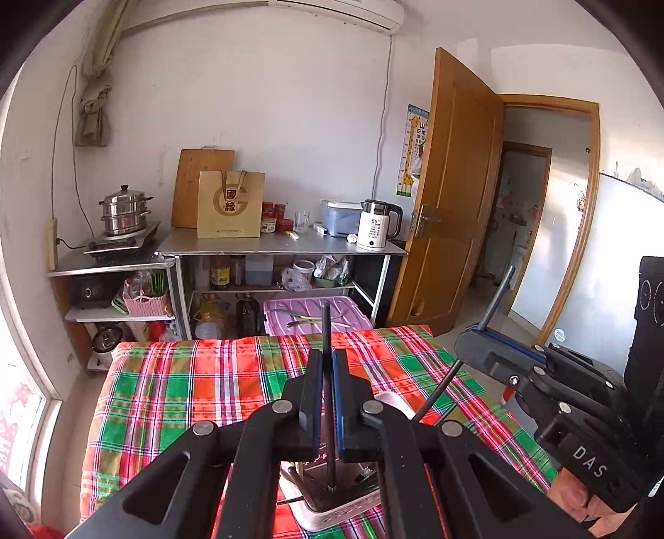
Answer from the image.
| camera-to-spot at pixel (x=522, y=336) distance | 7 feet |
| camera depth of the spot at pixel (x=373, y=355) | 2 feet |
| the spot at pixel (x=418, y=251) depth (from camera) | 4 feet |
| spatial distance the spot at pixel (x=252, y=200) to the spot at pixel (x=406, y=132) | 4 feet |
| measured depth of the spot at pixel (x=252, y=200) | 4 feet |
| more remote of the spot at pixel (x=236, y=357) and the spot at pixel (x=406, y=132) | the spot at pixel (x=406, y=132) |
